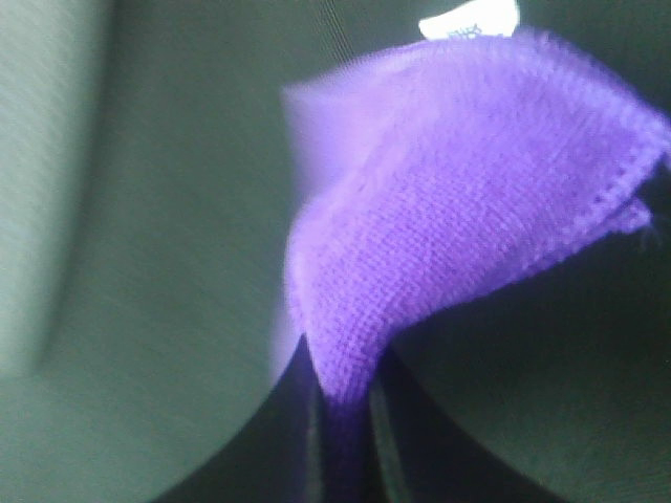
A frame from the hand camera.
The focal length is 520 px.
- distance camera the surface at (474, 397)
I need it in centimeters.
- 20.4 cm
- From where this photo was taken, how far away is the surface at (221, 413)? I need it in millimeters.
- 253 mm
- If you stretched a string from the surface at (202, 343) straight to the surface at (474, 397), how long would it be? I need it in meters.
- 0.135 m
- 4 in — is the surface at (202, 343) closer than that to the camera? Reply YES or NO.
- NO
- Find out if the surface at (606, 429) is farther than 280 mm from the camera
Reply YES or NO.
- NO
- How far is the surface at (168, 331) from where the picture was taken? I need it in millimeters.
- 277 mm
